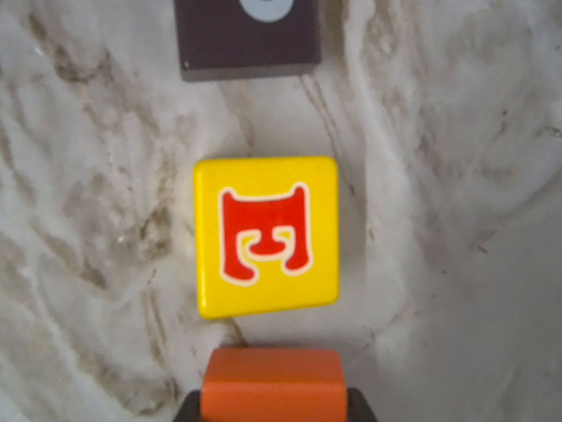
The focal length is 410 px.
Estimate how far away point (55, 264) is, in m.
0.091
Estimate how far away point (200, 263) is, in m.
0.079
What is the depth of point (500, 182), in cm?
11.3
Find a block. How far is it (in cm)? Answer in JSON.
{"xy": [264, 203], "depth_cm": 8.0}
